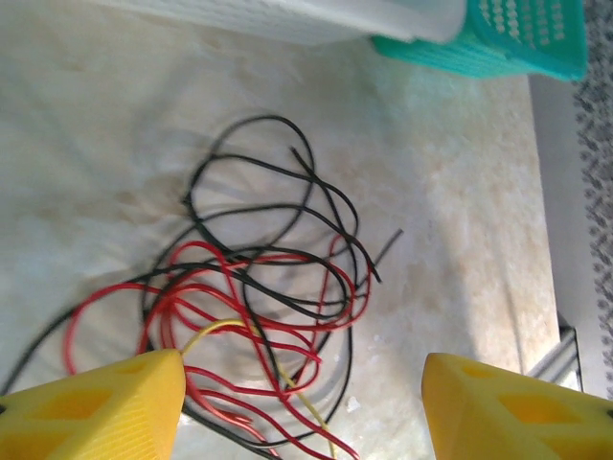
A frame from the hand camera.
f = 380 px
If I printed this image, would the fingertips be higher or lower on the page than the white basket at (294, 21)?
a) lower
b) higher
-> a
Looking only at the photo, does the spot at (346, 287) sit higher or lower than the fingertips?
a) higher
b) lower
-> a
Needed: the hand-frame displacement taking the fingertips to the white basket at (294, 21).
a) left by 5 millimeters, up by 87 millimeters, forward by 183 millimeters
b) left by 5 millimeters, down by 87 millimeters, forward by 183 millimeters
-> a
